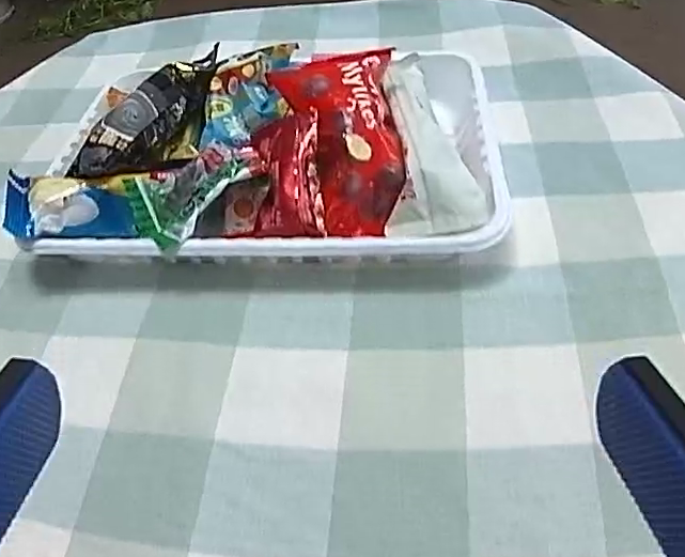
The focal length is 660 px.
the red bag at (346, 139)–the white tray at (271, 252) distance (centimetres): 6.9
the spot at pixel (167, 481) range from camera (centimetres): 25.9
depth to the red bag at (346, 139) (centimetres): 32.6
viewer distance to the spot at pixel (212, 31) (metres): 0.550
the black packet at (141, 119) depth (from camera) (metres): 0.373
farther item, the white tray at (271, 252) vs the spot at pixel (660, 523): white tray at (271, 252)
